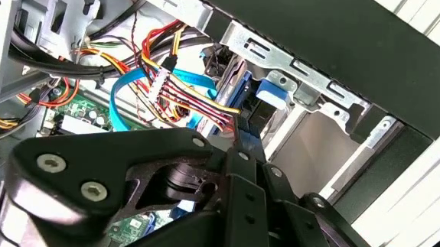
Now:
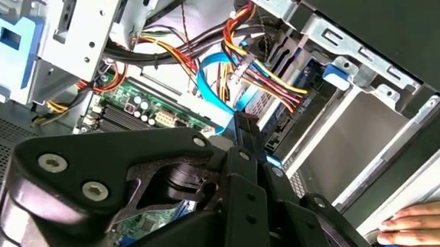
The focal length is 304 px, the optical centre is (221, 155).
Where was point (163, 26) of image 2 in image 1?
[113, 36]
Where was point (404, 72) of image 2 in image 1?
[346, 89]
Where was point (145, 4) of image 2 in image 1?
[84, 13]
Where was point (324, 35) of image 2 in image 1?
[248, 46]
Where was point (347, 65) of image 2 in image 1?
[283, 80]
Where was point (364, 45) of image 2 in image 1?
[296, 57]
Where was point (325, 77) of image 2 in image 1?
[258, 94]
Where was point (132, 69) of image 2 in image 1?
[85, 83]
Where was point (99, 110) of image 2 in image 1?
[50, 126]
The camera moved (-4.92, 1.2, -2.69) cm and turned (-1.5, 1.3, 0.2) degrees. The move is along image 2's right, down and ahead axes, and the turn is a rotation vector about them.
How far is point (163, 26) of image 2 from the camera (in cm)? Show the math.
Same point in image 1: (113, 36)
Lens distortion: small
Corrected for the turn = (113, 36) rotated by (1.5, -1.3, -0.2) degrees = (104, 26)
Parallax in x = 104 - 163 = -59 px
Pixels from centre = 104 - 221 = -117 px
Depth = (focal length · move right - pixels from centre · move ahead) / parallax = (304 · (-4.92) - (-117) · (-2.69)) / (-59) = (-1495.68 - 314.73) / (-59) = -1810.41 / (-59) = 30.7 cm
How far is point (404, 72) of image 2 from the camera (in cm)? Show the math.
Same point in image 1: (346, 89)
Lens distortion: small
Corrected for the turn = (346, 89) rotated by (1.5, -1.3, -0.2) degrees = (338, 81)
Parallax in x = 338 - 404 = -66 px
Pixels from centre = 338 - 221 = 117 px
Depth = (focal length · move right - pixels from centre · move ahead) / parallax = (304 · (-4.92) - 117 · (-2.69)) / (-66) = (-1495.68 - (-314.73)) / (-66) = -1180.95 / (-66) = 17.9 cm
